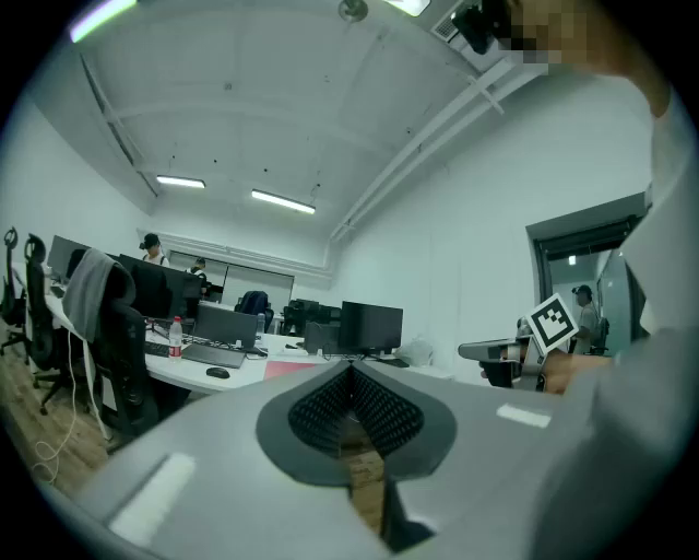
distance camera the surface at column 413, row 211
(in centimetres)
around 193.4 cm
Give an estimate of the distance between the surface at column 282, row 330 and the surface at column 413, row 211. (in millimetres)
around 3254 mm
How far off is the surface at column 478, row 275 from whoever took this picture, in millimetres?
around 1067 mm
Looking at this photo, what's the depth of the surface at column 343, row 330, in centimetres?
around 119.8 cm
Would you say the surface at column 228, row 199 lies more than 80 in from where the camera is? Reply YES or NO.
YES
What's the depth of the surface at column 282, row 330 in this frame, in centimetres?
around 326.7 cm
